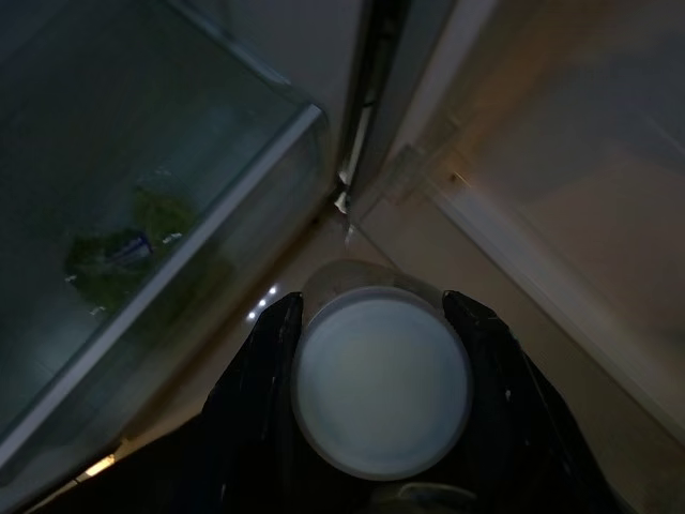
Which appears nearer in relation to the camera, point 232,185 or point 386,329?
point 386,329

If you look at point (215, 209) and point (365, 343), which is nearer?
point (365, 343)

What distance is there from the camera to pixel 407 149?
0.312 meters

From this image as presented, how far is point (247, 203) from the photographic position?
0.387 m

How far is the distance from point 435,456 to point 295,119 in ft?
1.095

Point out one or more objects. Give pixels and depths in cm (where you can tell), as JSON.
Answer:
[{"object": "glass fridge shelf", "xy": [161, 226]}, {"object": "round white-lidded tub", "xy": [381, 396], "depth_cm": 8.5}]

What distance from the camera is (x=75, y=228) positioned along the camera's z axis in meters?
0.406

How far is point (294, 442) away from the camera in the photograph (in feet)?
0.283

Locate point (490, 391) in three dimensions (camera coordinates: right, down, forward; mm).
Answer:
(27, 24, 78)

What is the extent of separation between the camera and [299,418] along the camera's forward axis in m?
0.084

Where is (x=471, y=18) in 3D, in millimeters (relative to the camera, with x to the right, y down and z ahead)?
(58, -108, 192)

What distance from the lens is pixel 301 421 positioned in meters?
0.084

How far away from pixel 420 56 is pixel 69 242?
0.362 meters

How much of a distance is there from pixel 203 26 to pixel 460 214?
0.960 ft

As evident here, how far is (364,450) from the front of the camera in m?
0.082

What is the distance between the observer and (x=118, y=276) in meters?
0.409

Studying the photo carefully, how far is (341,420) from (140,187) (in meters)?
0.393
